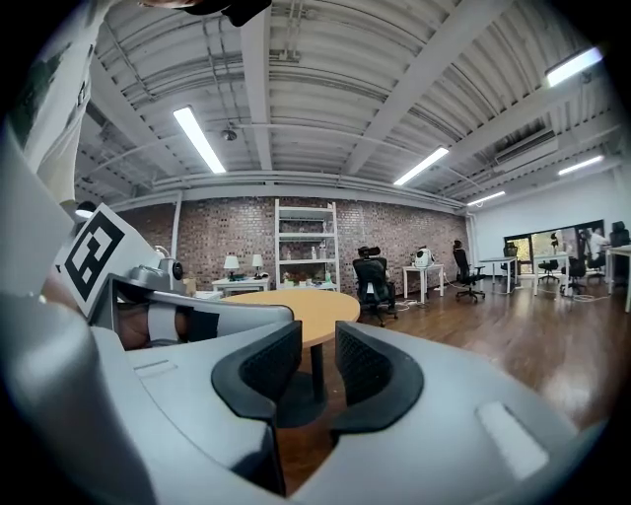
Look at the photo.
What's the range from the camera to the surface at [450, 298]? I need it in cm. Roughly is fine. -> 256 centimeters
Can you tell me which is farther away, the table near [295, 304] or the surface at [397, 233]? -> the surface at [397, 233]
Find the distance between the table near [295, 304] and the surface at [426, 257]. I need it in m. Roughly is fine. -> 3.08 meters
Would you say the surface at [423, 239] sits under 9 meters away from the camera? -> yes
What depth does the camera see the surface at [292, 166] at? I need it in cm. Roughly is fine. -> 287 centimeters
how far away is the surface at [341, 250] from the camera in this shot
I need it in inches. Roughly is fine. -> 122 inches
